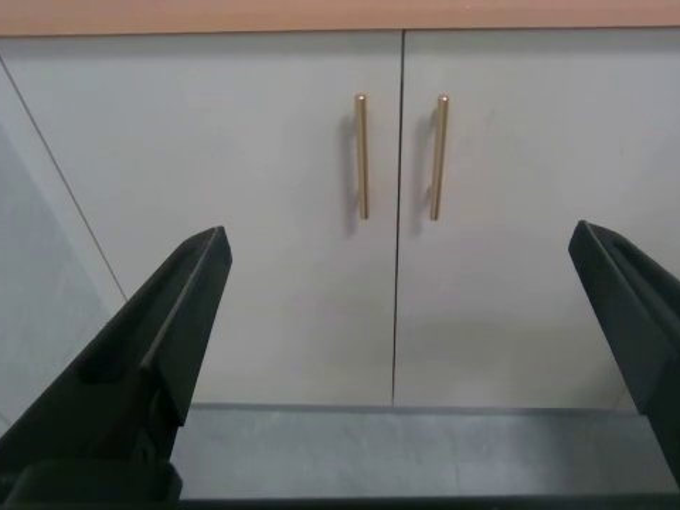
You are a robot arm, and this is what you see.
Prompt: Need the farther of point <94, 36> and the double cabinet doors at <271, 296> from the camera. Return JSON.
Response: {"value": "double cabinet doors at <271, 296>"}

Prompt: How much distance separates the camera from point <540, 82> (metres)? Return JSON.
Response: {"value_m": 0.439}

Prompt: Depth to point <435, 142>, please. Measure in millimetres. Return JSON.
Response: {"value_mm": 483}

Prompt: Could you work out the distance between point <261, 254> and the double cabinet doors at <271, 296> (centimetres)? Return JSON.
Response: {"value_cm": 8.3}

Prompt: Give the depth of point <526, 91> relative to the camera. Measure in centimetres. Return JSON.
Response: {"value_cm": 44.7}

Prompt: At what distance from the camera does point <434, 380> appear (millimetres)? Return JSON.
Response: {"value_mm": 801}

